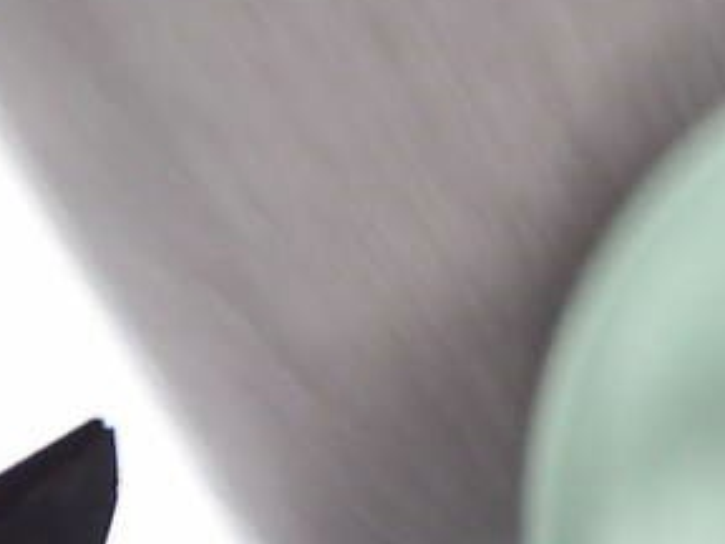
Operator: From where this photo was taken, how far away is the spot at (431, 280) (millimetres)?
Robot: 242 millimetres.
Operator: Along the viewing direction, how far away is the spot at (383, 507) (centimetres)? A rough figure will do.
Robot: 25 centimetres.
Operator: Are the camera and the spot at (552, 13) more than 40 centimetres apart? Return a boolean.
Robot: False
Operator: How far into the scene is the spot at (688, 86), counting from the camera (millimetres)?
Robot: 238 millimetres.
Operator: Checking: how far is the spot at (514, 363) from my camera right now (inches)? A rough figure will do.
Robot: 10 inches.
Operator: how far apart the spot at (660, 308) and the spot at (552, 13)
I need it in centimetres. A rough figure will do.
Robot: 7 centimetres.
